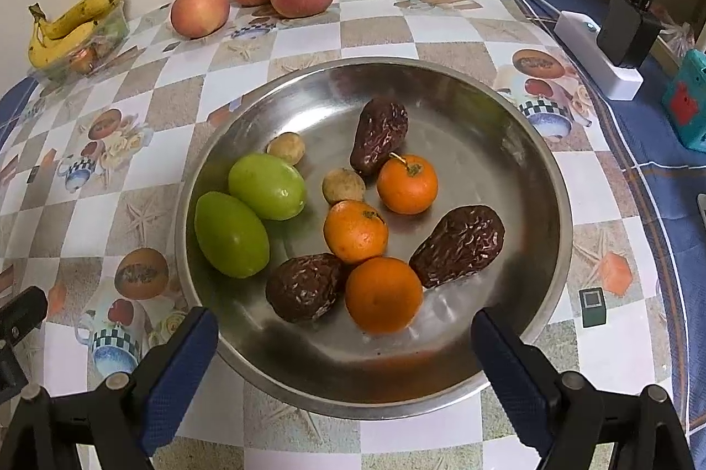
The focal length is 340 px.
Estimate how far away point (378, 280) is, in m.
0.165
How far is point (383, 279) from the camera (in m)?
0.165
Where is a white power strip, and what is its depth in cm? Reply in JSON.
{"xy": [578, 31], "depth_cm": 25.3}
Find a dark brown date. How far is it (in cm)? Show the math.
Position in the image: (464, 243)
Endpoints: (440, 219), (475, 272)
Apparent size = √((475 − 440)² + (272 − 219)²) = 64 px
Real size ≈ 3.5 cm
Distance from the camera = focal length × real size / apparent size = 340 × 3.5 / 64 = 18.6 cm
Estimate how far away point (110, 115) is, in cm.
30.8
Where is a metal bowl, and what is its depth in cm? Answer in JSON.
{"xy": [486, 154], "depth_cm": 22.0}
